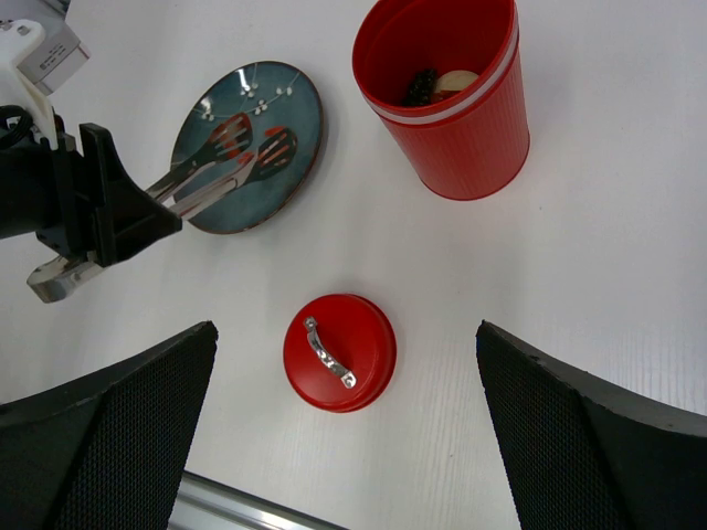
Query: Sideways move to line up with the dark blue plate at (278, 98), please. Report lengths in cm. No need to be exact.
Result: Measured left/right from the fingertips, the dark blue plate at (278, 98) sits 8 cm to the left.
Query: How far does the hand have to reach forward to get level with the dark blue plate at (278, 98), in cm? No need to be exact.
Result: In the pointing direction, the distance still to close between the jaws and the dark blue plate at (278, 98) is 39 cm.
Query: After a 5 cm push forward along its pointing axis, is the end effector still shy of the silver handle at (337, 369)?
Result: Yes.
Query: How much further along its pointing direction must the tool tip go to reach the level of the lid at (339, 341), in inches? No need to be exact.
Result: Counting only the direction the gripper points, the lid at (339, 341) is ahead of the jaw tips by 5 in.
